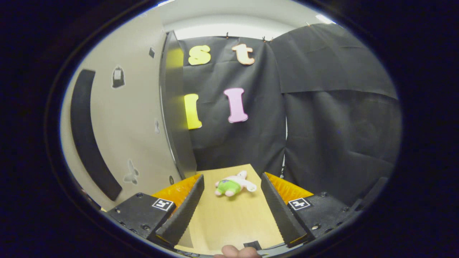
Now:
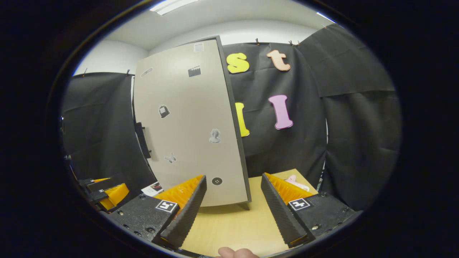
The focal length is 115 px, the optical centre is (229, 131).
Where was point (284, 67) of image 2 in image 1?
[247, 61]
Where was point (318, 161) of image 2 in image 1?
[276, 157]
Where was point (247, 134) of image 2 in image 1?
[199, 127]
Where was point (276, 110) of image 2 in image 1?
[231, 103]
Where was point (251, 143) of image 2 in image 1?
[202, 135]
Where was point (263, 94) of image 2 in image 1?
[219, 87]
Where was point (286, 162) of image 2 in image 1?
[240, 157]
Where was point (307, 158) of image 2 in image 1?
[263, 154]
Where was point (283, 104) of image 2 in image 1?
[239, 98]
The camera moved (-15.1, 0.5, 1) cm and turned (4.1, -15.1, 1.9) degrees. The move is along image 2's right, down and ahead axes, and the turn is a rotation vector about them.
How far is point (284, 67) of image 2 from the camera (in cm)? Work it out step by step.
In image 1: (247, 61)
Lens distortion: too large to triangulate
Estimated depth ≈ 90.3 cm
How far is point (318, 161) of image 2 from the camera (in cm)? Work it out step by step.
In image 1: (276, 157)
Lens distortion: too large to triangulate
Estimated depth ≈ 88.1 cm
